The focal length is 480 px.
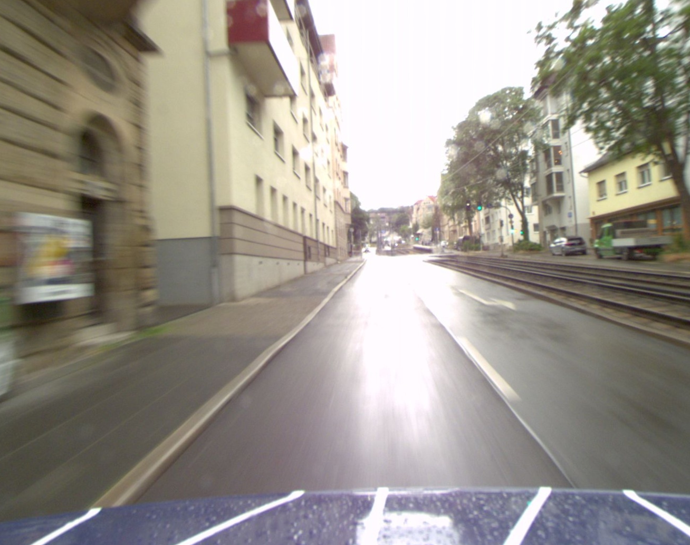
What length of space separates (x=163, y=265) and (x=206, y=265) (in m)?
1.17

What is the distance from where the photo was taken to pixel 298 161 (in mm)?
24915

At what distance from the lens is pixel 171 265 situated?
13.8 m

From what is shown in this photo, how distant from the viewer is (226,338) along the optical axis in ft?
29.4

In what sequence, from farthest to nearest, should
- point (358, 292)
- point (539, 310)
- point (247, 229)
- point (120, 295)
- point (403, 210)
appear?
point (403, 210)
point (358, 292)
point (247, 229)
point (539, 310)
point (120, 295)

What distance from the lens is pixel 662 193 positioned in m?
30.1

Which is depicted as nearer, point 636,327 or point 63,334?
point 63,334

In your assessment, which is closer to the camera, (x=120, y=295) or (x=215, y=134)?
(x=120, y=295)

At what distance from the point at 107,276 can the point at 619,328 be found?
362 inches

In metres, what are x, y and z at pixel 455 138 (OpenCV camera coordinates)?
(11.57, -13.82, 48.08)

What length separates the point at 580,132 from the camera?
43.8 meters

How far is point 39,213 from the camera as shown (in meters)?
6.37

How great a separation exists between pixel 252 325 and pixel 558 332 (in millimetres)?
6069

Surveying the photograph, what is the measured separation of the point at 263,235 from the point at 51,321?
10.7 meters

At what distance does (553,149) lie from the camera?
4667 centimetres

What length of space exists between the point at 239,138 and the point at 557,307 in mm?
10068

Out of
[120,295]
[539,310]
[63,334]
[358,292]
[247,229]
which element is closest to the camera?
[63,334]

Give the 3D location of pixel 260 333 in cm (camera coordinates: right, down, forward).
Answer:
(-156, 115, 941)

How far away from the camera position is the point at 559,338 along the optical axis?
8.01 metres

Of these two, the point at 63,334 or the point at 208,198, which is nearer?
the point at 63,334

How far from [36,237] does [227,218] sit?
7.87 m

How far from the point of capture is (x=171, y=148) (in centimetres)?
1367

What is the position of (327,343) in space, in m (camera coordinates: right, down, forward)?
(-0.25, 1.20, 8.36)
